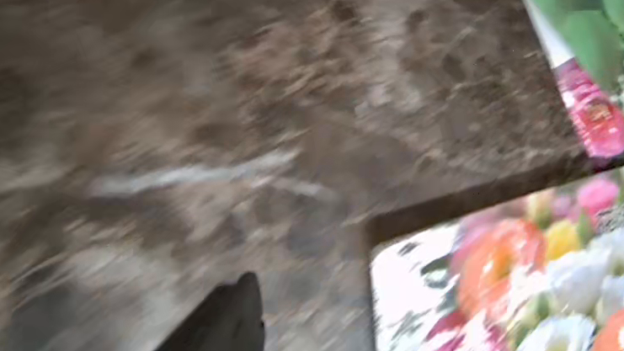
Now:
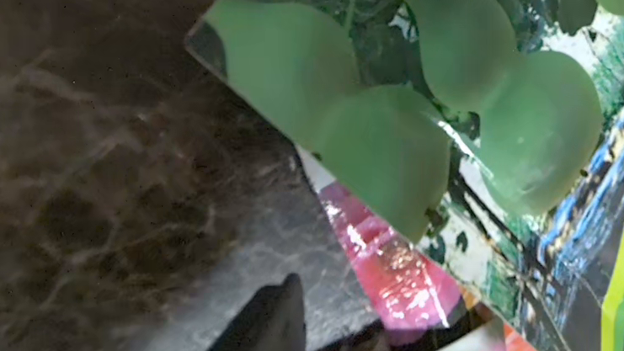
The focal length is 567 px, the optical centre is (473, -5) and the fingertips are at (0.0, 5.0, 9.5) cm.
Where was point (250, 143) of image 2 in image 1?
[522, 39]
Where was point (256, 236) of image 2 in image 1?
[526, 90]
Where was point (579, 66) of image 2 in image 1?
out of view
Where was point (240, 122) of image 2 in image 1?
[516, 27]
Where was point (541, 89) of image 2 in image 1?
out of view
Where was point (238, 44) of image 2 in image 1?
out of view
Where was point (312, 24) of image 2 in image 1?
out of view
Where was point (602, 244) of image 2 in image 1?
out of view
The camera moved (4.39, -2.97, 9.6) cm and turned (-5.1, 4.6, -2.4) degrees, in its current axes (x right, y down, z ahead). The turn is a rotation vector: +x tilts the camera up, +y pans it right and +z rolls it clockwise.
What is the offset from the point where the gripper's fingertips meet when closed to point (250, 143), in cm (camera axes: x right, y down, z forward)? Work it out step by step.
In image 1: (522, 39)
Lens distortion: small
Corrected for the turn = (522, 39) rotated by (5.1, -4.6, 2.4) degrees = (475, -11)
Disparity in x = 475 - 250 = 225 px
Pixels from centre = 475 - 473 = 2 px
Depth = (focal length * move right - pixels from centre * move ahead) / disparity = (567 * 4.39 - 2 * 9.6) / 225 = (2489.13 - 19.2) / 225 = 2469.93 / 225 = 11.0 cm
Right of the camera ≈ -4.3 cm
Down from the camera ≈ 2.7 cm
Offset = (right, down, depth) - fingertips = (-4.3, 2.7, 11.0) - (0.0, 5.0, 9.5) = (-4.3, -2.3, 1.5) cm
Between the fingers? no
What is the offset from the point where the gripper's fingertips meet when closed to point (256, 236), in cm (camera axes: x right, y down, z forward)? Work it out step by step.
In image 1: (526, 90)
Lens distortion: small
Corrected for the turn = (526, 90) rotated by (5.1, -4.6, 2.4) degrees = (477, 40)
Disparity in x = 477 - 256 = 221 px
Pixels from centre = 477 - 473 = 4 px
Depth = (focal length * move right - pixels from centre * move ahead) / disparity = (567 * 4.39 - 4 * 9.6) / 221 = (2489.13 - 38.4) / 221 = 2450.73 / 221 = 11.1 cm
Right of the camera ≈ -4.3 cm
Down from the camera ≈ 4.4 cm
Offset = (right, down, depth) - fingertips = (-4.3, 4.4, 11.1) - (0.0, 5.0, 9.5) = (-4.3, -0.6, 1.6) cm
Between the fingers? no
